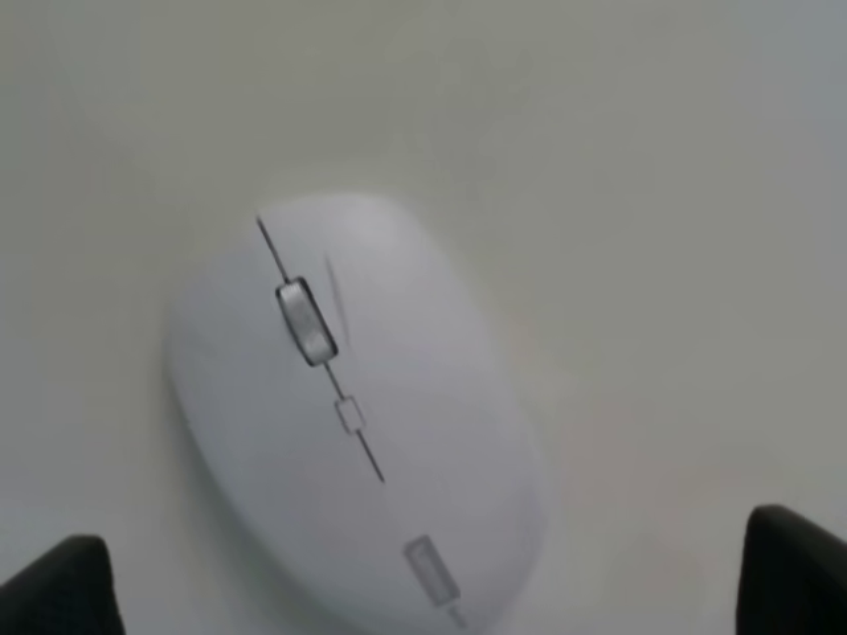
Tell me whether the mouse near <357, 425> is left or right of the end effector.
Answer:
Left.
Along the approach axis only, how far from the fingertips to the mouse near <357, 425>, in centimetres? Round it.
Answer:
3 cm.
